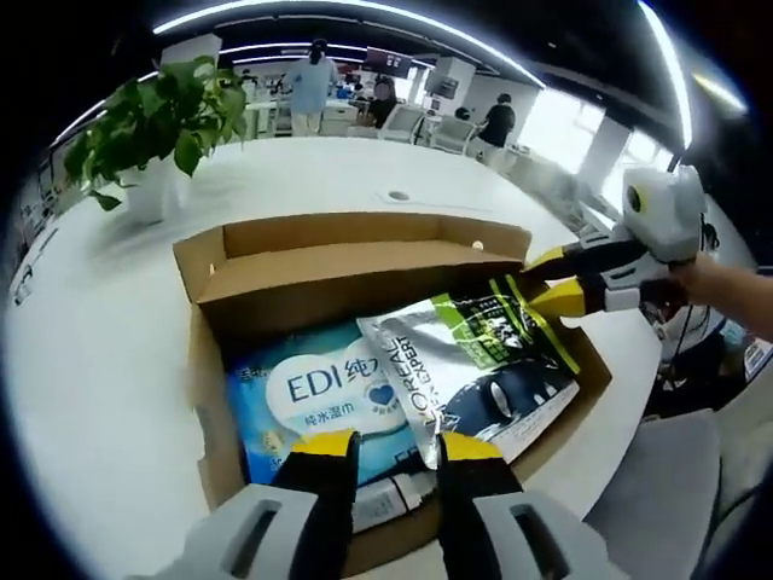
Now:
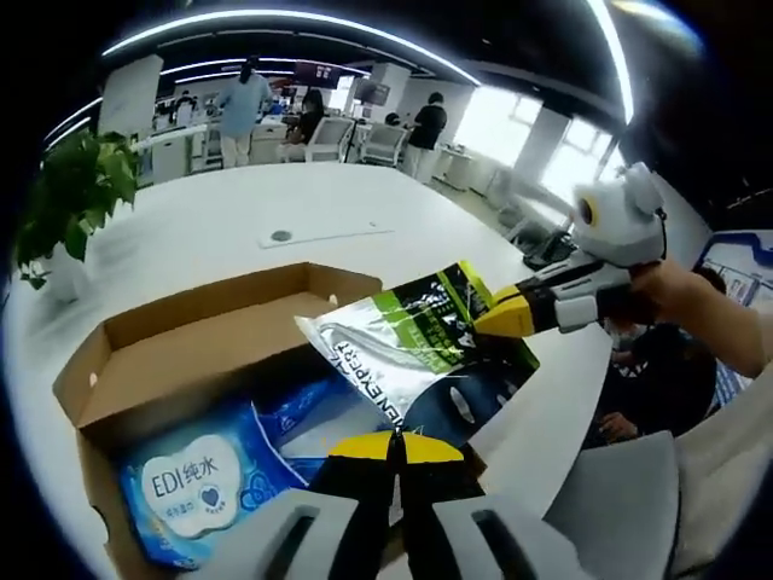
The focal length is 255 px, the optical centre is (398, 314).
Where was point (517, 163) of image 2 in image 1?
[580, 171]
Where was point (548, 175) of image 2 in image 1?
[610, 186]
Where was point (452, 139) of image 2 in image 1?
[517, 139]
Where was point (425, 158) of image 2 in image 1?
[491, 156]
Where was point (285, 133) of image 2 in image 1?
[355, 116]
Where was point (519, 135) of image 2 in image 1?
[583, 142]
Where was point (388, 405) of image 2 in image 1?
moved
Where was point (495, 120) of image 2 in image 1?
[560, 124]
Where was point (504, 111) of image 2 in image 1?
[568, 116]
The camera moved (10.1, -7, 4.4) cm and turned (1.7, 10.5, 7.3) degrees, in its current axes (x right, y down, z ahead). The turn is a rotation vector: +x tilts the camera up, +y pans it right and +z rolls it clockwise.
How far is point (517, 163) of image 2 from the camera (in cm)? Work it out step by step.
In image 1: (580, 171)
Lens distortion: too large to triangulate
Depth ≈ 351.4 cm
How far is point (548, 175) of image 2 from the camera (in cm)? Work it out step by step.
In image 1: (610, 186)
Lens distortion: too large to triangulate
Depth ≈ 324.1 cm
